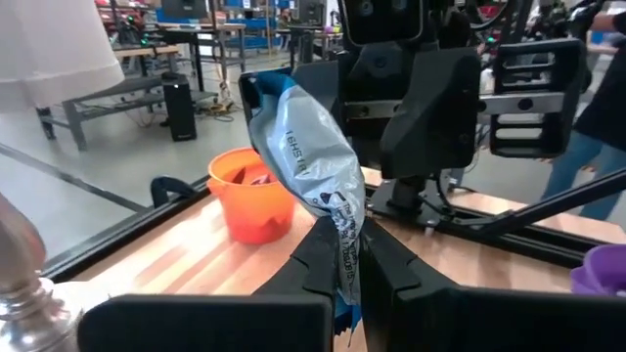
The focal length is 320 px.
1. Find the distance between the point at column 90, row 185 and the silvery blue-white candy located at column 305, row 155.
Approximately 3.03 meters.
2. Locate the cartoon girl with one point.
Can't see any cartoon girl.
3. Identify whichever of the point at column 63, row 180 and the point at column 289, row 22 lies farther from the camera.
The point at column 289, row 22.
